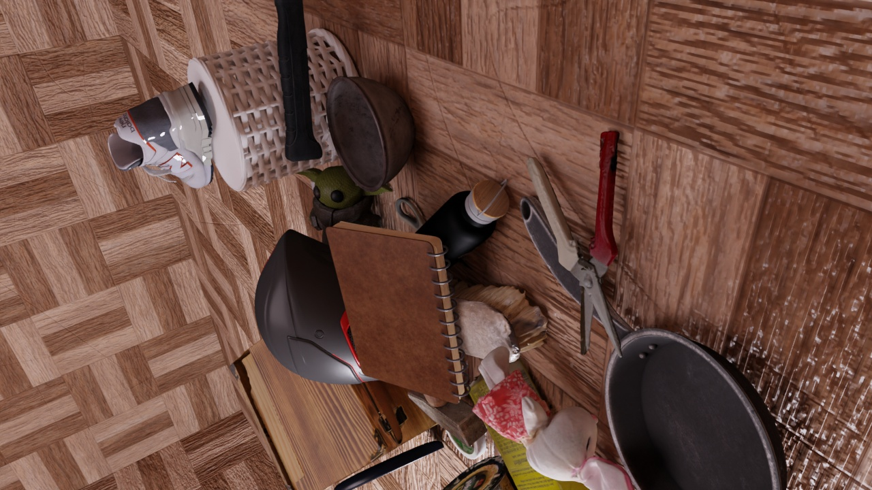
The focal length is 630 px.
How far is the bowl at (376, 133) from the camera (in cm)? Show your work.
Edges: (368, 79), (368, 191)
True size ≈ 14.2 cm
Apparent size = 191 - 79 = 112 px
Distance from the camera = focal length * true size / apparent size = 630 * 14.2 / 112 = 79.9 cm
